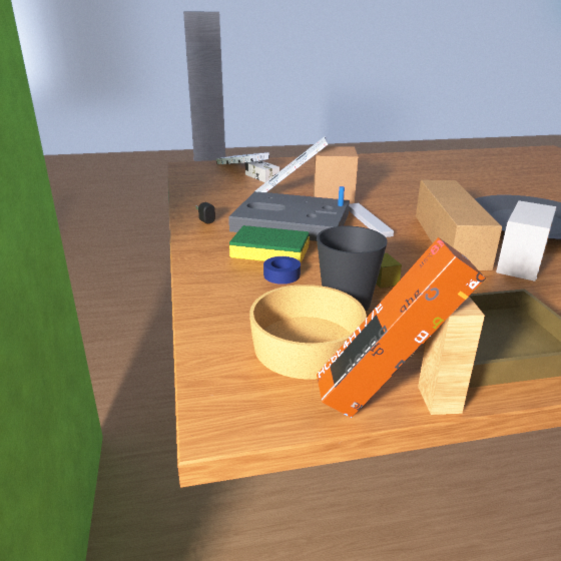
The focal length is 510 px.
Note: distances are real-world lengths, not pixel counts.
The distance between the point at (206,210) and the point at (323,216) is 0.206 m.
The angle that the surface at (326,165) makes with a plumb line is 0°.
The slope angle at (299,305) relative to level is 84°.
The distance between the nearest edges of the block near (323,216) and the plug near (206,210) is 0.039 m.
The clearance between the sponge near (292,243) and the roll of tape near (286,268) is 0.011 m.
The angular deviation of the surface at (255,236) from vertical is 90°.
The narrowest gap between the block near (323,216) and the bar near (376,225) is 0.007 m.
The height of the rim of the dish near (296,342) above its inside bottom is 0.041 m.
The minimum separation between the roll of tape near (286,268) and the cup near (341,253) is 0.056 m.
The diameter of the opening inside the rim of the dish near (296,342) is 0.119 m.
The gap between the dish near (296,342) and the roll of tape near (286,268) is 0.090 m.
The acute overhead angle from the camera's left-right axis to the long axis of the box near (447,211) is 89°.
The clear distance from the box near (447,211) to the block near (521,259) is 0.006 m.
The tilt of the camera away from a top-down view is 62°.
